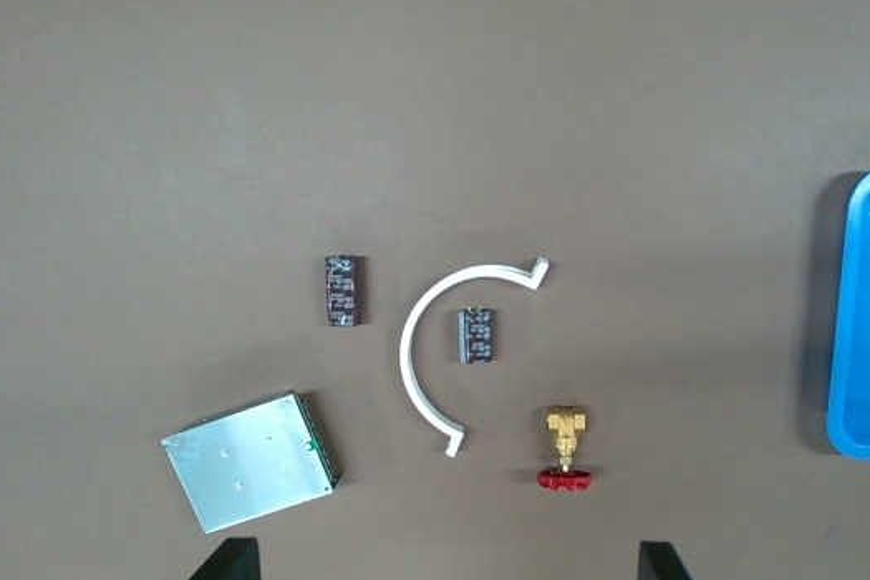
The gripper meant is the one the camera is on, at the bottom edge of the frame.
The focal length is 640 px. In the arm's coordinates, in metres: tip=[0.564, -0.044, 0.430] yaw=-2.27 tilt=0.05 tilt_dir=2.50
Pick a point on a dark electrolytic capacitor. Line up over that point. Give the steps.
Dark electrolytic capacitor: at (474, 322)
Where the gripper would land: (476, 338)
Gap right in the picture: about -0.002 m
Gap up in the picture: about 0.014 m
Picture right, in the arm's axes = (cos(yaw), sin(yaw)) = (cos(-2.27), sin(-2.27)) = (-0.644, -0.765)
Picture up, in the arm's axes = (-sin(yaw), cos(yaw)) = (0.765, -0.644)
Move = gap right * picture right + gap up * picture up = -0.002 * (-0.644, -0.765) + 0.014 * (0.765, -0.644) = (0.012, -0.007) m
Target = tip + move = (0.564, -0.044) + (0.012, -0.007) = (0.576, -0.051) m
Length of the move = sqrt(0.012^2 + (-0.007)^2) = 0.014 m
Already lined up (within 0.02 m)? 0.014 < 0.02, so yes
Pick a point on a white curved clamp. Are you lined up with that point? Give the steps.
White curved clamp: at (514, 275)
Where the gripper would land: (476, 338)
Gap right in the picture: about 0.034 m
Gap up in the picture: about 0.055 m
Picture right, in the arm's axes = (cos(yaw), sin(yaw)) = (cos(-2.27), sin(-2.27)) = (-0.644, -0.765)
Picture up, in the arm's axes = (-sin(yaw), cos(yaw)) = (0.765, -0.644)
Move = gap right * picture right + gap up * picture up = 0.034 * (-0.644, -0.765) + 0.055 * (0.765, -0.644) = (0.020, -0.061) m
Target = tip + move = (0.564, -0.044) + (0.020, -0.061) = (0.584, -0.105) m
Length of the move = sqrt(0.020^2 + (-0.061)^2) = 0.064 m
Lined up (within 0.02 m)? 0.064 >= 0.02, so no
